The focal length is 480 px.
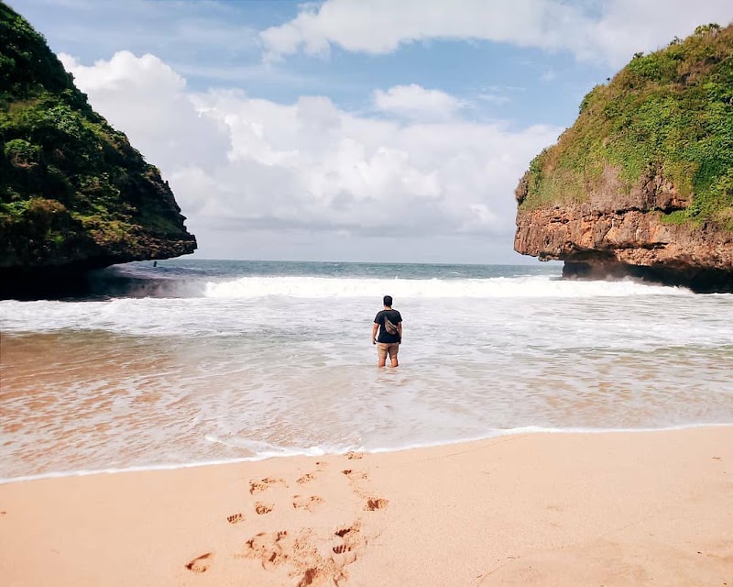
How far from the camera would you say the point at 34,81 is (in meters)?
20.1

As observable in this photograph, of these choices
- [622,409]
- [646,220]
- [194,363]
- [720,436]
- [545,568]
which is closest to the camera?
[545,568]

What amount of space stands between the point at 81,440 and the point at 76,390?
2.25 metres

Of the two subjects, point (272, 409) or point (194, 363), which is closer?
point (272, 409)

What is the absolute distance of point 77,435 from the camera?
4.99 meters

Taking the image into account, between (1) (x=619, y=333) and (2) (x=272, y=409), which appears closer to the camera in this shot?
(2) (x=272, y=409)

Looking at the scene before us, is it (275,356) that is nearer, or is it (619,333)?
(275,356)

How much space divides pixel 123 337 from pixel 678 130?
84.0 feet

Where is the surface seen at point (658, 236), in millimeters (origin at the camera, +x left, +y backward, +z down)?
(-14195, -23109, -2785)

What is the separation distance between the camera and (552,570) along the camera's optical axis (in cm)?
267

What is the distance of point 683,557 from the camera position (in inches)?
108

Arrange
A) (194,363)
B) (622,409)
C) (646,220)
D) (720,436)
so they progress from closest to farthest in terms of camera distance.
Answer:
(720,436) < (622,409) < (194,363) < (646,220)

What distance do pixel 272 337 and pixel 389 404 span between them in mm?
5696

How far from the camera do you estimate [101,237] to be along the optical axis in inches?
752

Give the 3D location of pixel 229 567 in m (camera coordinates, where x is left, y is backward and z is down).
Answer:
(0.79, -2.74, 1.58)

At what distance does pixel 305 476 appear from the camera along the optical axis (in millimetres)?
3996

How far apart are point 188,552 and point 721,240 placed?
25.1 metres

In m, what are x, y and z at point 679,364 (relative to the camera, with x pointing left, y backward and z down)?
(-5.58, -8.47, 1.27)

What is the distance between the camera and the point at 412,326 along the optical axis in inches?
535

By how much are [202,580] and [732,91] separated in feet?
95.6

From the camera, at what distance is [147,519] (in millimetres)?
3277

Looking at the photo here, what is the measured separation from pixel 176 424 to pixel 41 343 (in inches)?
271

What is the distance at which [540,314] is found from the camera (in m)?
16.5
